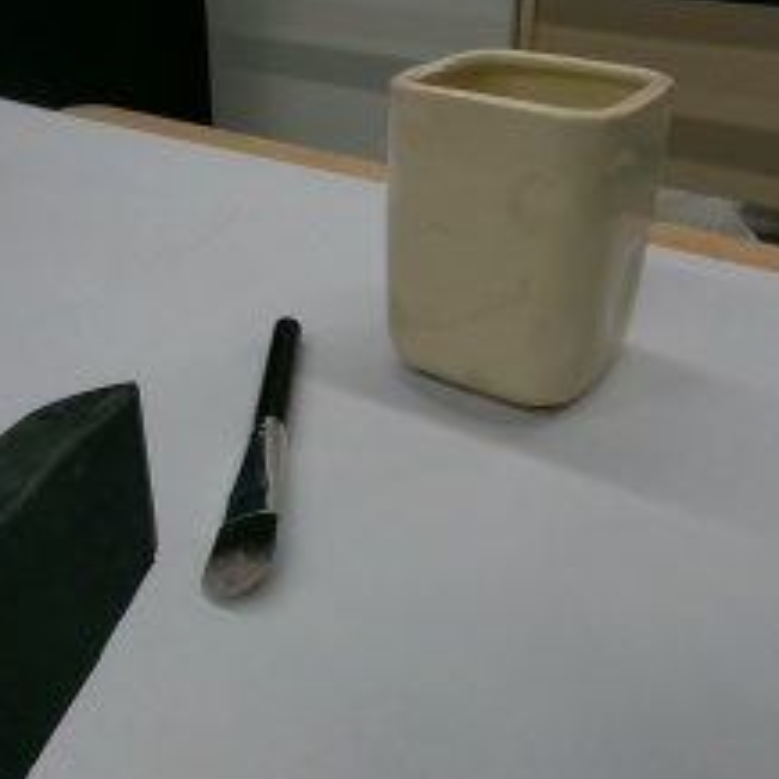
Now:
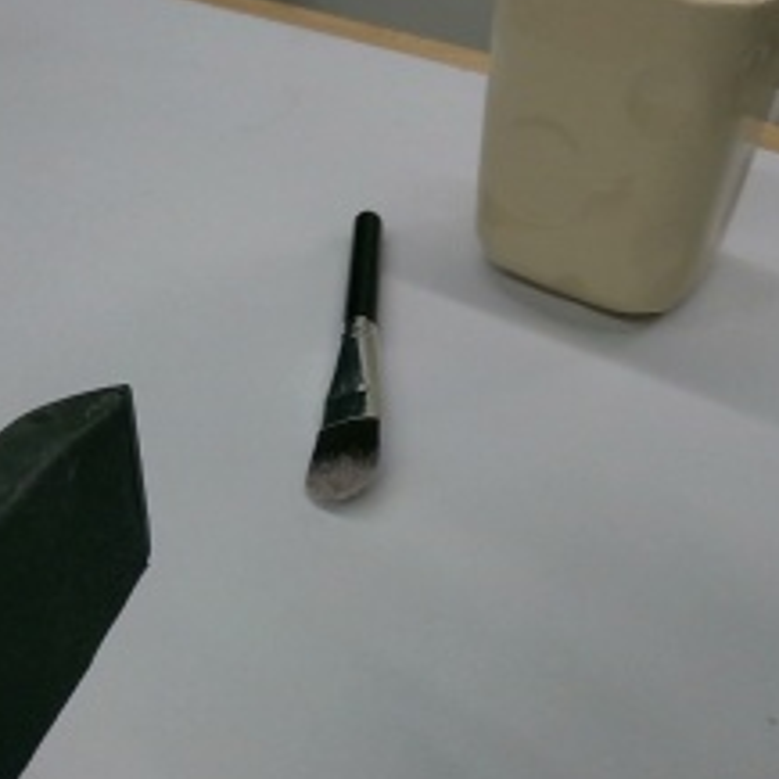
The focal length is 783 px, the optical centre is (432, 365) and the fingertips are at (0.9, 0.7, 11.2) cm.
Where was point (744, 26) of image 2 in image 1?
[604, 137]
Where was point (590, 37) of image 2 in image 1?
[470, 150]
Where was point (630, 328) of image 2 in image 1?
[537, 419]
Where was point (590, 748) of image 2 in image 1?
out of view
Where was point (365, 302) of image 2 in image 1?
[276, 403]
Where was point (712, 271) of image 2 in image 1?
[617, 362]
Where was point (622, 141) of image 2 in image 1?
[508, 243]
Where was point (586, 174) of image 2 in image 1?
[479, 273]
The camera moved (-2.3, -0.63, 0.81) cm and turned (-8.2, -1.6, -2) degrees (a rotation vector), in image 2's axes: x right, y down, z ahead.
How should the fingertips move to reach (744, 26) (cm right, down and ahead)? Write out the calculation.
In image 1: (604, 137)
Lens distortion: small
Without the rotation = (604, 137) rotated by (8.2, 1.6, 2) degrees = (648, 14)
Parallax in x = 648 − 744 = -96 px
Pixels from centre = 648 − 432 = 216 px
Depth = (focal length × move right − pixels from centre × move ahead) ÷ parallax = (783 × (-2.3) − 216 × 0.81) ÷ (-96) = (-1800.9 − 174.96) ÷ (-96) = -1975.86 ÷ (-96) = 20.6 cm
Right of the camera = (x − centre x) × depth ÷ focal length = (744 − 432) × 20.6 ÷ 783 = 8.2 cm
Down from the camera = (y − centre y) × depth ÷ focal length = (26 − 365) × 20.6 ÷ 783 = -8.9 cm
From the fingertips = (right, down, depth) − fingertips = (8.2, -8.9, 20.6) − (0.9, 0.7, 11.2) = (7.3, -9.6, 9.4) cm
Would closing now pinch that exact spot? no
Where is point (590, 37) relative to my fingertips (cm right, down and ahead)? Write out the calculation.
In image 1: (470, 150)
Lens distortion: small
Without the rotation = (470, 150) rotated by (8.2, 1.6, 2) degrees = (504, 25)
Parallax in x = 504 − 590 = -86 px
Pixels from centre = 504 − 432 = 72 px
Depth = (focal length × move right − pixels from centre × move ahead) ÷ parallax = (783 × (-2.3) − 72 × 0.81) ÷ (-86) = (-1800.9 − 58.32) ÷ (-86) = -1859.22 ÷ (-86) = 21.6 cm
Right of the camera = (x − centre x) × depth ÷ focal length = (590 − 432) × 21.6 ÷ 783 = 4.4 cm
Down from the camera = (y − centre y) × depth ÷ focal length = (37 − 365) × 21.6 ÷ 783 = -9.0 cm
From the fingertips = (right, down, depth) − fingertips = (4.4, -9.0, 21.6) − (0.9, 0.7, 11.2) = (3.5, -9.7, 10.4) cm
Would closing now pinch that exact spot? no
